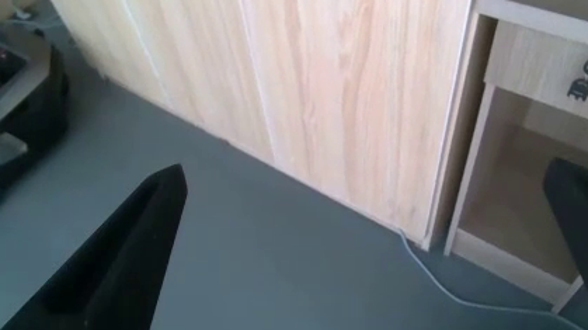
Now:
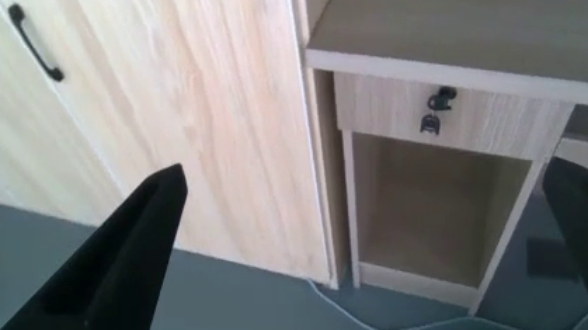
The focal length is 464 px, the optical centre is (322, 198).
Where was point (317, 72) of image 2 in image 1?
[483, 18]
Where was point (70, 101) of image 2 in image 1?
[249, 12]
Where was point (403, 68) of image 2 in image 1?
[571, 25]
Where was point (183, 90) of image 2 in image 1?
[351, 17]
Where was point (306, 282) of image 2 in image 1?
[399, 237]
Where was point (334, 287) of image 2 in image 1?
[425, 248]
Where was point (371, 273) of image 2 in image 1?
[464, 242]
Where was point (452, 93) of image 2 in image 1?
out of view
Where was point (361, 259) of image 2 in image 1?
[459, 225]
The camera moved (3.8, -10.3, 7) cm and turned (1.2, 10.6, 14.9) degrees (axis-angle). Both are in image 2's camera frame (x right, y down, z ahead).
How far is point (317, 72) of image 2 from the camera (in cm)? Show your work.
Match in image 1: (483, 18)
Lens distortion: small
Without the rotation = (483, 18) rotated by (-1.2, -10.6, -14.9) degrees = (344, 12)
Parallax in y = 12 - 72 = -60 px
Pixels from centre = 12 - 198 = -186 px
Depth = (focal length * move down - pixels from centre * move ahead) / parallax = (464 * (-10.3) - (-186) * 7) / (-60) = (-4779.2 - (-1302)) / (-60) = -3477.2 / (-60) = 58.0 cm
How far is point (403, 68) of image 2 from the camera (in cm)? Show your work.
Match in image 1: (571, 25)
Lens distortion: small
Without the rotation = (571, 25) rotated by (-1.2, -10.6, -14.9) degrees = (423, 4)
Parallax in y = 4 - 68 = -64 px
Pixels from centre = 4 - 198 = -194 px
Depth = (focal length * move down - pixels from centre * move ahead) / parallax = (464 * (-10.3) - (-194) * 7) / (-64) = (-4779.2 - (-1358)) / (-64) = -3421.2 / (-64) = 53.5 cm
